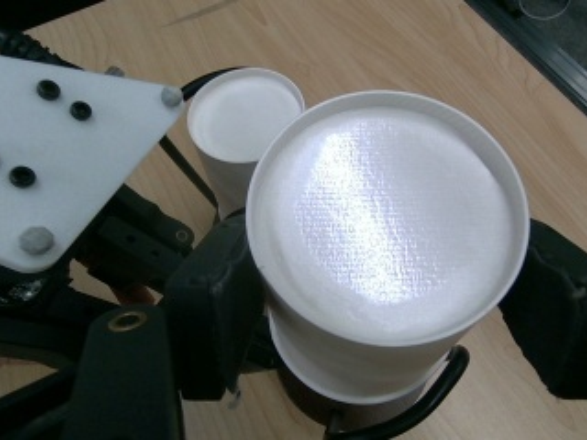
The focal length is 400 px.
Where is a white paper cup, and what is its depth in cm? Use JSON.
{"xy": [389, 208], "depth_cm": 8.2}
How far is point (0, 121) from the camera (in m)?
0.081
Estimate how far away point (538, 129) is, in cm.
35.5
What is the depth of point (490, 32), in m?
0.405
